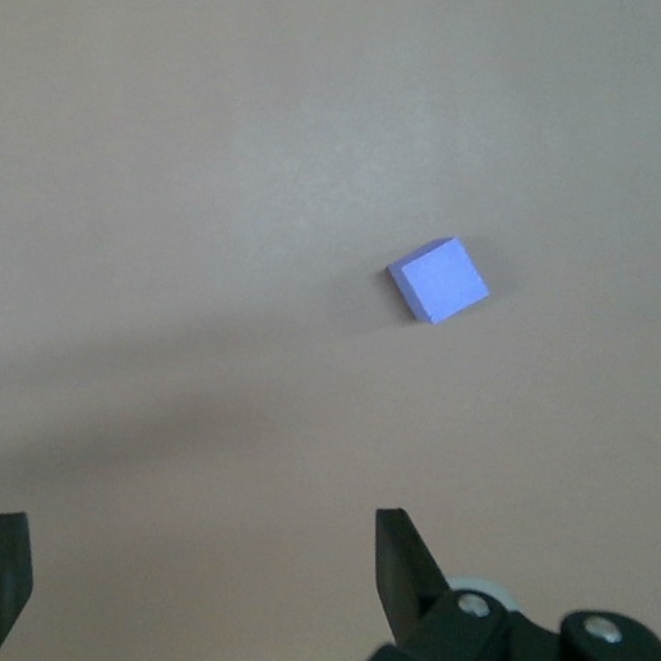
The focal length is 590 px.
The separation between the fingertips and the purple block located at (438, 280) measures 42 cm.
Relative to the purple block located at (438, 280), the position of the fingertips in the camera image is lower.
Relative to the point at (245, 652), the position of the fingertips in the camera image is higher.
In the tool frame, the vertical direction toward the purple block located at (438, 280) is up.
